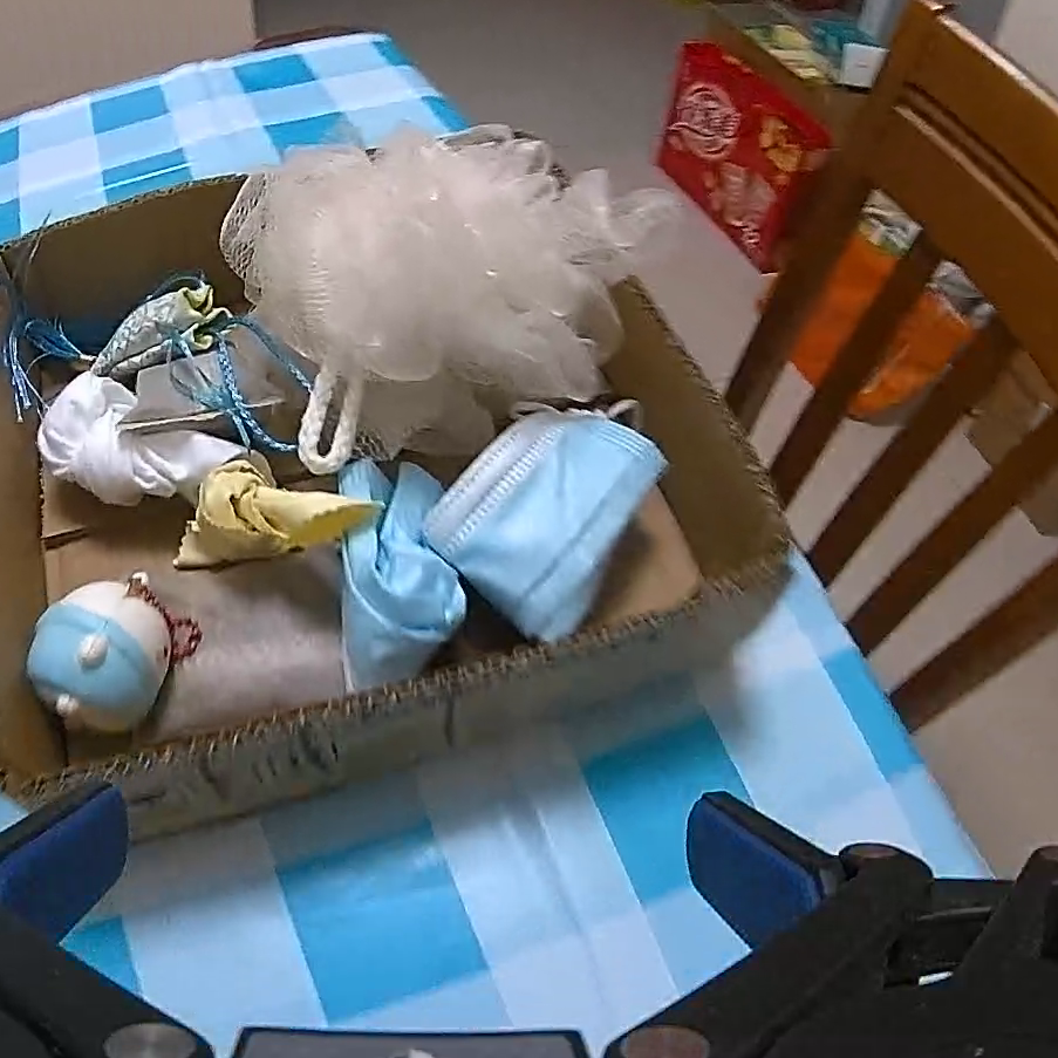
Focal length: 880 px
The small blue-and-white plush: which way does the blue face mask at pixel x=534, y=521 have to move to get there, right or left?
Answer:
Left
When the small blue-and-white plush is moved to the shallow cardboard box at pixel x=671, y=558, does it go right or left in the photo?
Answer:
Right
is a 22 mm opening between the fingers too small for the blue face mask? Answer yes or no.
Answer:
Yes
